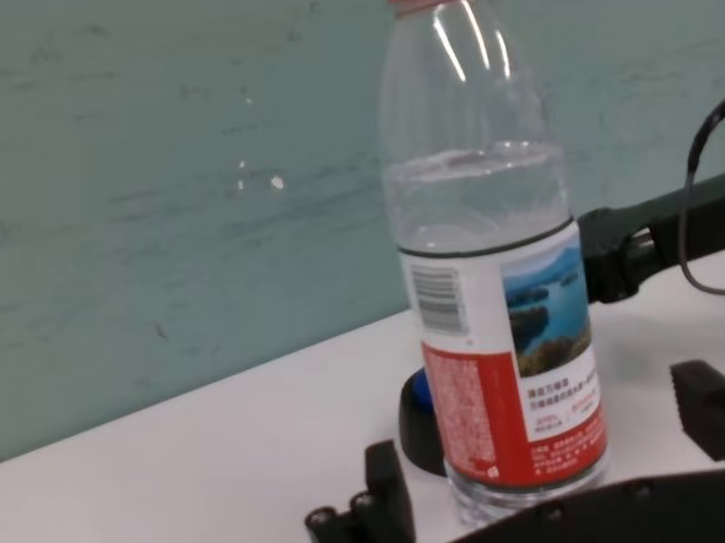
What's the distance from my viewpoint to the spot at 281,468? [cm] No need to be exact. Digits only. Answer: 39
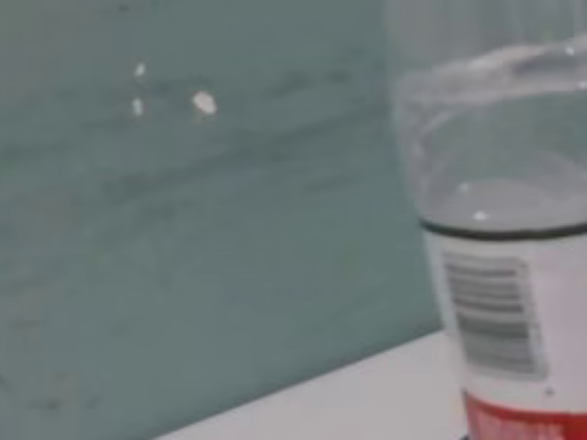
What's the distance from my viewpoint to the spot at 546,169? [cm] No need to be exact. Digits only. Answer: 24
